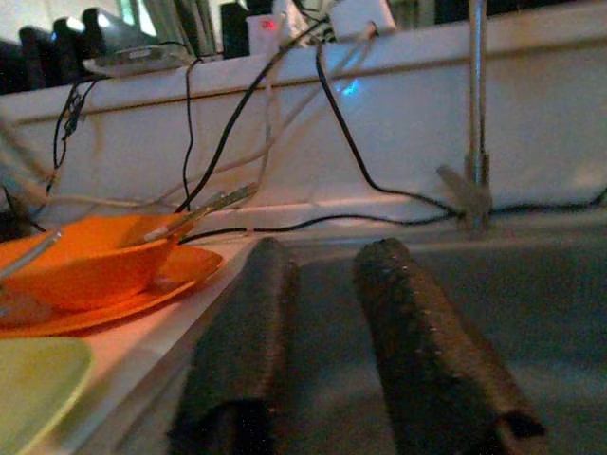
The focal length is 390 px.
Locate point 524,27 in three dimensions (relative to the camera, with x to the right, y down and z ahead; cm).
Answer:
(24.2, -21.3, 40.7)

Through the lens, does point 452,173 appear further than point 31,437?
Yes

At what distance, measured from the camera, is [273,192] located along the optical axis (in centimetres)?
52.0

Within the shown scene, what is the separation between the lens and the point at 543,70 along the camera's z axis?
1.428 feet

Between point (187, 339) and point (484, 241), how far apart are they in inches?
12.68

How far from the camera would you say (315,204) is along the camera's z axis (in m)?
0.516

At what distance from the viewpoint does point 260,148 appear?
0.498 m

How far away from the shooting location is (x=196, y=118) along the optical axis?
504 mm

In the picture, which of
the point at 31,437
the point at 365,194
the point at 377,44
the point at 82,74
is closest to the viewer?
the point at 31,437

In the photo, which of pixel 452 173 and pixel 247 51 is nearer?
pixel 452 173

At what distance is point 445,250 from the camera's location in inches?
16.46

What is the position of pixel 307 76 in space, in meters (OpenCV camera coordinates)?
(0.007, -0.182, 0.466)

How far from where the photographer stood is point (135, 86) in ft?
1.674

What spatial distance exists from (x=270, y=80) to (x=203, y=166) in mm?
147

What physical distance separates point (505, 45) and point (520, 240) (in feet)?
0.714

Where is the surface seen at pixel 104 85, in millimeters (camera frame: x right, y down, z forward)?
(-271, -190, 519)

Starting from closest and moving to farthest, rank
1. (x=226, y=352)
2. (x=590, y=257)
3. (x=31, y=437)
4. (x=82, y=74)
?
1. (x=226, y=352)
2. (x=31, y=437)
3. (x=590, y=257)
4. (x=82, y=74)

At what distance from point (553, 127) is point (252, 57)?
37.5 cm

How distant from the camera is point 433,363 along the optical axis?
6.1 cm

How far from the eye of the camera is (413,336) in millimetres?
66

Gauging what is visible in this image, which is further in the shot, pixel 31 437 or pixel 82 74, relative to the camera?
pixel 82 74

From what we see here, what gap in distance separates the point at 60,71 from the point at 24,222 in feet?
0.799

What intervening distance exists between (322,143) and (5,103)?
0.482 metres
